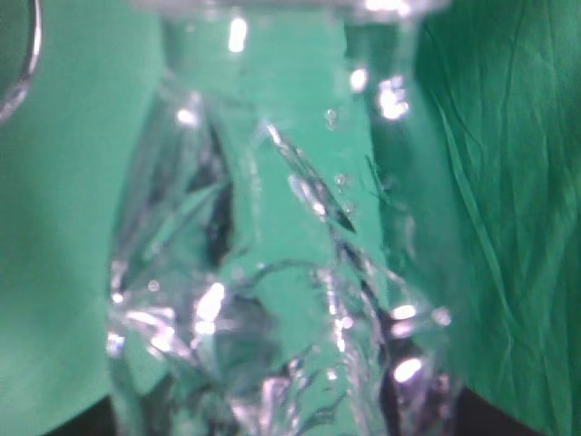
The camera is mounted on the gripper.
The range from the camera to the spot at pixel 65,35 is 19.7 cm.
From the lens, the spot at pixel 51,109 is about 18.6 cm away.
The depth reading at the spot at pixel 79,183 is 18.9 cm.
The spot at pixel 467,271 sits 38.9 cm from the camera.
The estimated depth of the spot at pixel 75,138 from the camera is 19.2 cm.
